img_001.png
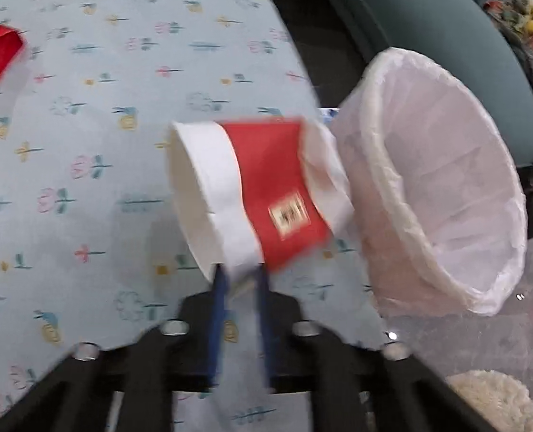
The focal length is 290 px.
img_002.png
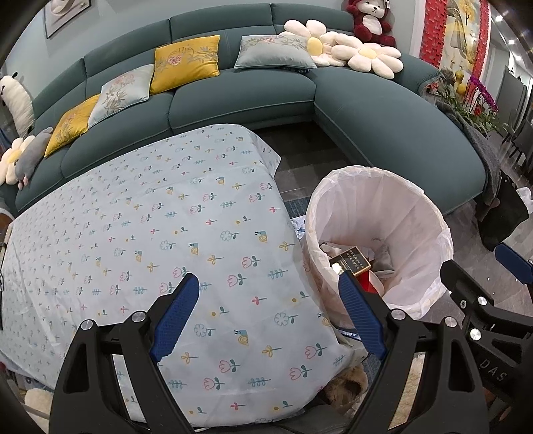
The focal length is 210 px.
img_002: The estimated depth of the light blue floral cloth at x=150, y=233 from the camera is 29 centimeters.
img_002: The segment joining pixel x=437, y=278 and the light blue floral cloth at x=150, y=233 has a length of 43 centimeters.
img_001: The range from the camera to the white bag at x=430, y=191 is 37 centimeters.
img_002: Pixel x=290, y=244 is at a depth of 27 centimeters.
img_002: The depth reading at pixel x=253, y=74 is 83 centimeters.
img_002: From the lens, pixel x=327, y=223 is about 38 centimeters away.
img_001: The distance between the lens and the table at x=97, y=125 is 15 centimeters.
